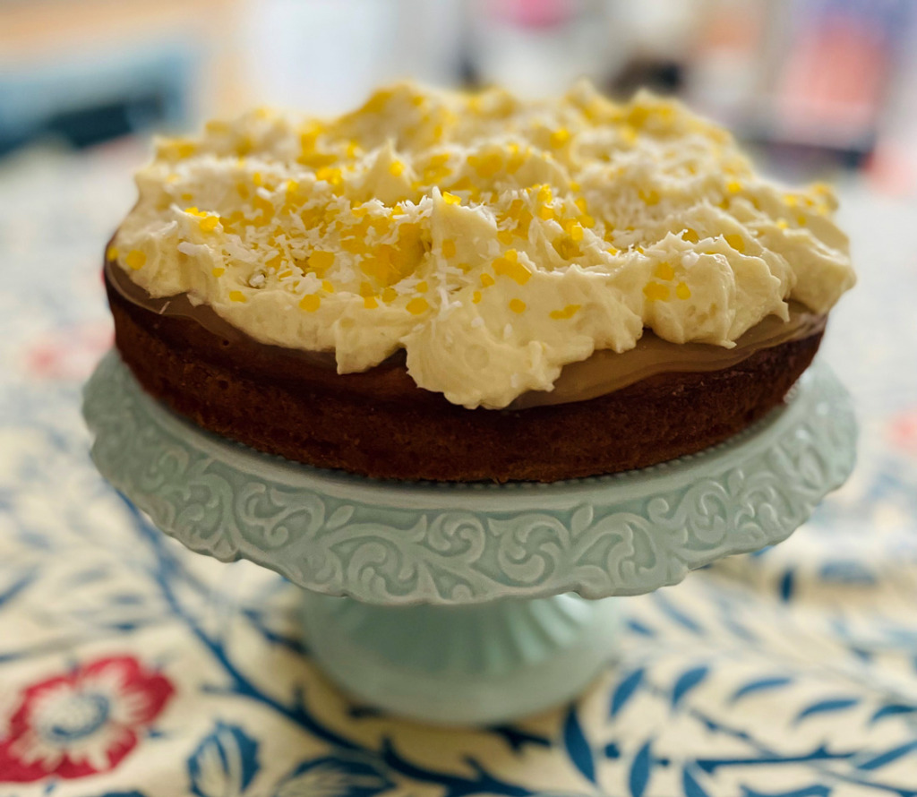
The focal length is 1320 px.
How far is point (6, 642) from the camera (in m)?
0.523
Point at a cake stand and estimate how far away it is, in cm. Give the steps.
Position in the image: (468, 544)
Endpoints: (100, 467), (788, 534)
Span in the image = √((788 - 100)² + (534 - 467)²) = 691 px
Actual span ≈ 22.8 cm
Distance = focal length × actual span / span in the image = 1320 × 22.8 / 691 = 43.6 cm
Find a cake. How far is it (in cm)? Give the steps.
Position in the image: (473, 287)
Endpoints: (105, 275), (852, 280)
Span in the image = √((852 - 105)² + (280 - 275)²) = 747 px
Actual span ≈ 24.8 cm
Distance = focal length × actual span / span in the image = 1320 × 24.8 / 747 = 43.8 cm
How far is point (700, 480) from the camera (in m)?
0.437
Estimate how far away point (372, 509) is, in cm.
42.4
